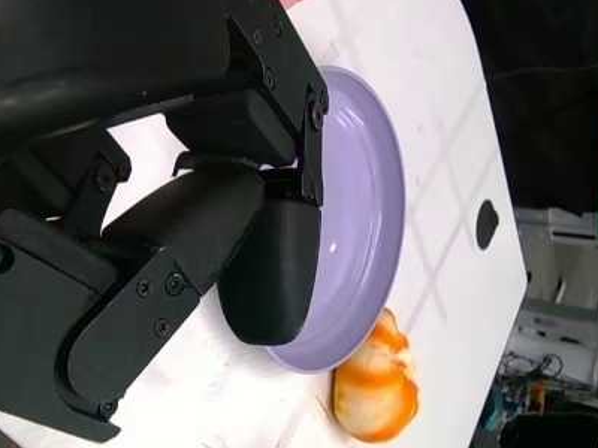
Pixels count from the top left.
> I'd like the distance from the camera to the plate near 368,197.
481 mm.
> What depth would a depth sensor at the camera report for the surface at 471,81?
656 mm.
> Where along the depth axis is the surface at 216,32, counting from the camera?
96 mm.
